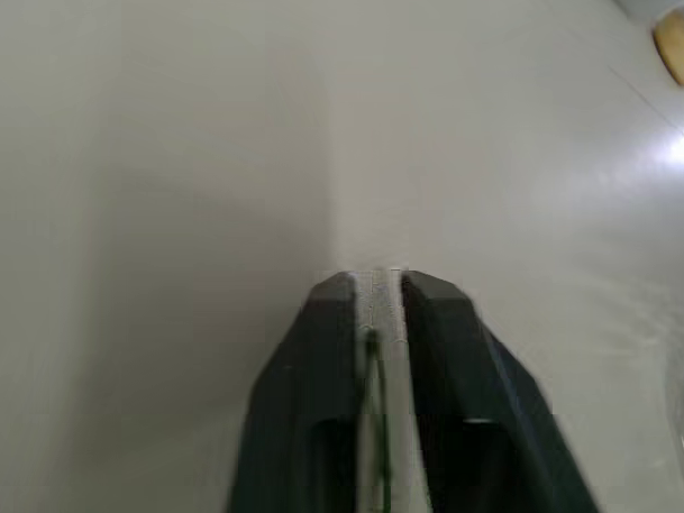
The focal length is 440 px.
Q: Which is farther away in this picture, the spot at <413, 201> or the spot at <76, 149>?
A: spot at <413, 201>
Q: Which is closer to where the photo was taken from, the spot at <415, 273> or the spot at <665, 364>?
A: spot at <415, 273>
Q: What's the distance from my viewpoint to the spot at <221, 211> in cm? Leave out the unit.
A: 9.5
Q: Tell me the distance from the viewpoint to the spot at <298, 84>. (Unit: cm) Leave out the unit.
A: 11.9
